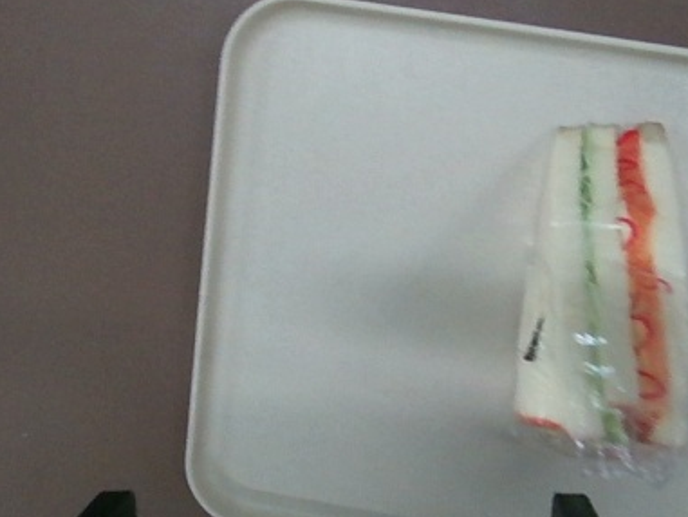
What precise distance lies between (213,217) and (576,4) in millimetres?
194

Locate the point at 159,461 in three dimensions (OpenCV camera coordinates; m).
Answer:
(-0.099, 0.110, 0.384)

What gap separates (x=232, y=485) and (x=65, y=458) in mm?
95

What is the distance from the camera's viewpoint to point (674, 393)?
254 mm

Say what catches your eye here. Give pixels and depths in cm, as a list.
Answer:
- tray (363, 288): 34.4 cm
- sandwich (611, 295): 26.1 cm

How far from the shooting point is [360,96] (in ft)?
1.074

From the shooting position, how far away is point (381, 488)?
36.1 centimetres

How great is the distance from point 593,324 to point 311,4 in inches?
7.42

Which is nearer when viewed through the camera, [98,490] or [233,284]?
[233,284]

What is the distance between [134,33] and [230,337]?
154mm

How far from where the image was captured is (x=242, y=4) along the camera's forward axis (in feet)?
1.090

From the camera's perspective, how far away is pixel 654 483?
0.333 metres

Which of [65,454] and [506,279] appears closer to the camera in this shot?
[506,279]

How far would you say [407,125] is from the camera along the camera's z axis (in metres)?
0.326

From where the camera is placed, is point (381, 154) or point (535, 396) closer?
point (535, 396)

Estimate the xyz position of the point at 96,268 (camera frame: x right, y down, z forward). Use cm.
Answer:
(-12.6, 0.5, 37.0)

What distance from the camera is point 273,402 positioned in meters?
0.363

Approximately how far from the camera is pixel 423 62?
319mm
